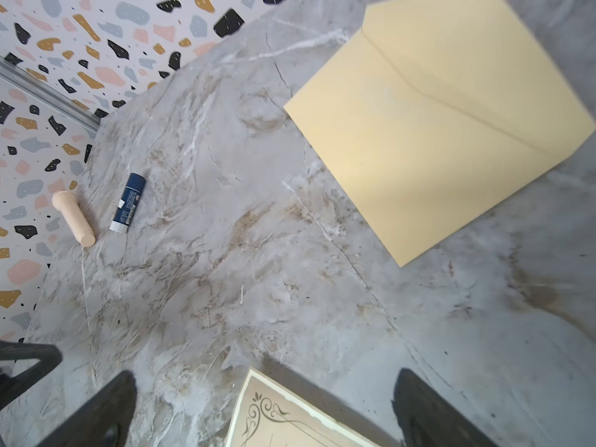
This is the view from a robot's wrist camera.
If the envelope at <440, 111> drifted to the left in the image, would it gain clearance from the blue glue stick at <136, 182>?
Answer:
no
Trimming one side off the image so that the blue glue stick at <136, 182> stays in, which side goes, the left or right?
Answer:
right
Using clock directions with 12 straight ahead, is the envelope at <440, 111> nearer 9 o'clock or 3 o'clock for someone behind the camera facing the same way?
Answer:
3 o'clock
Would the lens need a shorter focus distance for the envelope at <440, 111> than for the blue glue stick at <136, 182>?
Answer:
yes
